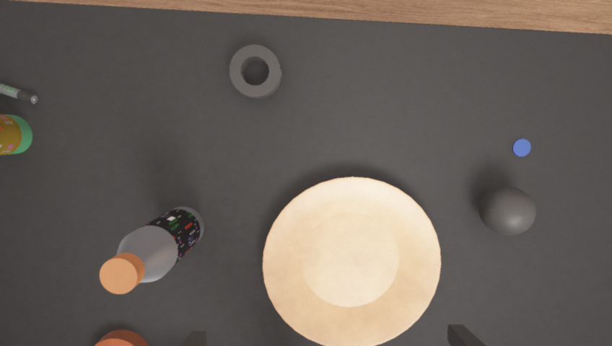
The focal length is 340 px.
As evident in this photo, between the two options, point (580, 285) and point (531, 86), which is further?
point (580, 285)

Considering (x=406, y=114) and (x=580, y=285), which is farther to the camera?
(x=580, y=285)

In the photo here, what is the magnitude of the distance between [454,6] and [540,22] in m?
0.334

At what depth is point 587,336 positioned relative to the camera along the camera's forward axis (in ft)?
1.431

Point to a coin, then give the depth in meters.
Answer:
(521, 147), 0.406 meters

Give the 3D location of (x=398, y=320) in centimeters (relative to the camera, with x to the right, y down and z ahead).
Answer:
(11.3, 18.2, 41.3)

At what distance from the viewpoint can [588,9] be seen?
4.117 ft

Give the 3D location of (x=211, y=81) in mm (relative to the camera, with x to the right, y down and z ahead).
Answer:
(-112, -108, 395)

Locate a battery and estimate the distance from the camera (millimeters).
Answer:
(18, 94), 384 millimeters

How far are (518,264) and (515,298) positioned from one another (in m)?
0.045

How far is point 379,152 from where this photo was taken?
40.7cm

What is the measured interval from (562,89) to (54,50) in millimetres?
600

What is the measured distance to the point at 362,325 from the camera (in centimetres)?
41.8

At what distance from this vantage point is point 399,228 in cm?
40.9

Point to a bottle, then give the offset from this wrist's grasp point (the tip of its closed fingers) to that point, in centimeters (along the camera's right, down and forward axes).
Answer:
(152, 250), offset (-14.4, 0.4, 16.2)

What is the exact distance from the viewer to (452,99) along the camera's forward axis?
401 millimetres

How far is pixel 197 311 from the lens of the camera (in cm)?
42.6

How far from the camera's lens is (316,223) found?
41.0 cm

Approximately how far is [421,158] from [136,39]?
364mm

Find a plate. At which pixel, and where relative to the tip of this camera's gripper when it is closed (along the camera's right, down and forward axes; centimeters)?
(351, 262), offset (4.8, 4.7, 28.4)
